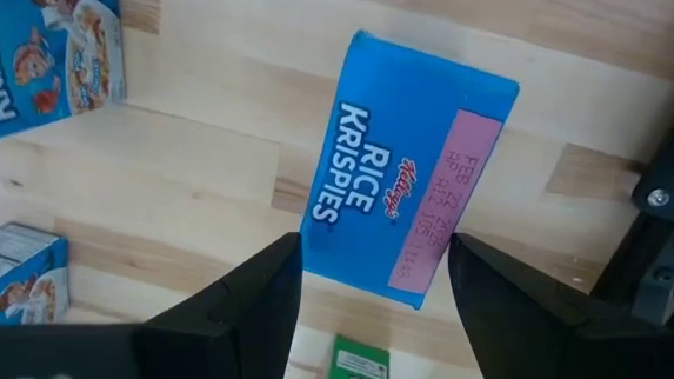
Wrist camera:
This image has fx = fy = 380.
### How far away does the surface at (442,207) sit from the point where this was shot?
approximately 4.1 inches

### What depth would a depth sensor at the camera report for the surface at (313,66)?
approximately 8.3 inches

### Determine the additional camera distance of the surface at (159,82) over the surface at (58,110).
approximately 1.6 inches

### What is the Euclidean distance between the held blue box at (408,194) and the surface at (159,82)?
approximately 7.4 inches

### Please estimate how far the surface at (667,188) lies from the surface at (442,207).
approximately 6.5 inches

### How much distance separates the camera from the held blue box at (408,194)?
approximately 4.0 inches

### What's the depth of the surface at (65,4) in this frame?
approximately 6.9 inches

